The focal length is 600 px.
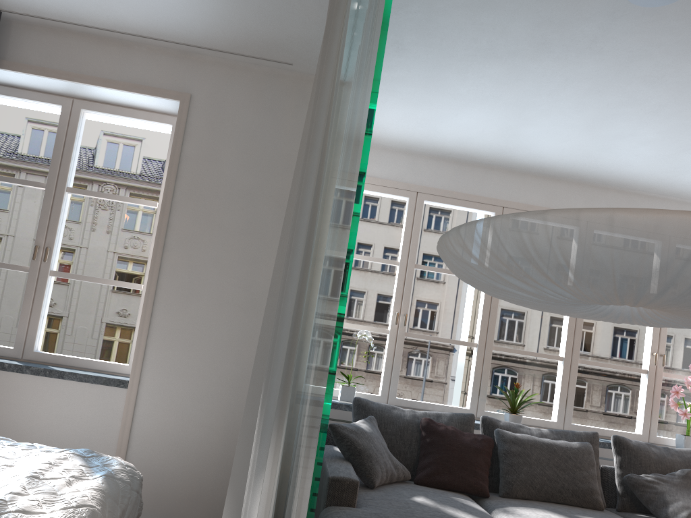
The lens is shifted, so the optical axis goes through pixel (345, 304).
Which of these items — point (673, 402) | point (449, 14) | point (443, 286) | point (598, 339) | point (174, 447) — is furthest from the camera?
point (443, 286)

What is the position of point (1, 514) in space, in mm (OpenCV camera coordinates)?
(-973, 595, 1685)

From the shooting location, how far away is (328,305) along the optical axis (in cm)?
95

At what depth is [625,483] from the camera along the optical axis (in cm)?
381

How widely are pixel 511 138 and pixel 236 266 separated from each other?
82.7 inches

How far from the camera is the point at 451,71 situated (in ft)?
10.9

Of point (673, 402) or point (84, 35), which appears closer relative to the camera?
point (84, 35)

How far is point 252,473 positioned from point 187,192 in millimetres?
2255

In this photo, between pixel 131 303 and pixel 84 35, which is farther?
pixel 131 303

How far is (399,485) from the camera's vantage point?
3.45m

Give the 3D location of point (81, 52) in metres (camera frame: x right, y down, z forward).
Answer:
(-1.57, -1.49, 3.54)

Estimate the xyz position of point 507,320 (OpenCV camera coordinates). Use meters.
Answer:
(14.62, 1.46, 53.75)

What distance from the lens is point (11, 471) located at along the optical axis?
7.02 ft

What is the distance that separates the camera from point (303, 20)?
9.98 feet

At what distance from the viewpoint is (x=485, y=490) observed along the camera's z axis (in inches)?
140

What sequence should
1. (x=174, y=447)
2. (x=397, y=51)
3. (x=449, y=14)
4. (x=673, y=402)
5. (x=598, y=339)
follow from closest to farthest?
1. (x=449, y=14)
2. (x=397, y=51)
3. (x=174, y=447)
4. (x=673, y=402)
5. (x=598, y=339)

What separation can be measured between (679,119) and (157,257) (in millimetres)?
3148

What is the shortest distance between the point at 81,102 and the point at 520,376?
52.1 meters

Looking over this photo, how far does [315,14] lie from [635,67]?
1.63m

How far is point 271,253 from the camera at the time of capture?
11.6 feet

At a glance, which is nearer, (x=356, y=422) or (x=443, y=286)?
(x=356, y=422)

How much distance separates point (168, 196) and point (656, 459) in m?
3.54

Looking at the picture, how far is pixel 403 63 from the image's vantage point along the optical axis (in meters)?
3.32
